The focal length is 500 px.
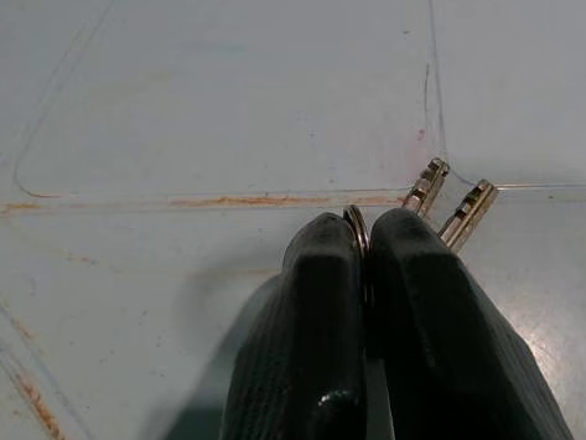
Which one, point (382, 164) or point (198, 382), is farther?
point (382, 164)

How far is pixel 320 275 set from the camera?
7.7 cm

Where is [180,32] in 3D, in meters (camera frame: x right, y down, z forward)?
(-0.034, -0.057, 0.153)

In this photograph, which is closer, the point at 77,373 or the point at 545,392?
the point at 545,392

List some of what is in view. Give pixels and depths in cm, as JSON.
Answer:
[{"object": "keys", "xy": [468, 215], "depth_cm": 11.9}]

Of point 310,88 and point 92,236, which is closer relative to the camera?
point 92,236

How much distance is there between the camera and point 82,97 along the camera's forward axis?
135 millimetres

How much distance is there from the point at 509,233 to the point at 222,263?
67mm

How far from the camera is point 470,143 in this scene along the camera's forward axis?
133 mm

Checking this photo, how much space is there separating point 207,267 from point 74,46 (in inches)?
3.29

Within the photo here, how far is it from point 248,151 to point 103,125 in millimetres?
38

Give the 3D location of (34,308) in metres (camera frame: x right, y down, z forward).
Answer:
(-0.051, 0.017, 0.103)

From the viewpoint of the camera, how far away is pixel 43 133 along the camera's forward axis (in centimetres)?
12.8

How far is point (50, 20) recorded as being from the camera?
152 millimetres

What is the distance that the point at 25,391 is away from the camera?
0.095m

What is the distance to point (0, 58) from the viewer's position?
142 millimetres

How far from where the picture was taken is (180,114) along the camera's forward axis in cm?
13.3

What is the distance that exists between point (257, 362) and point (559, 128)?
118mm
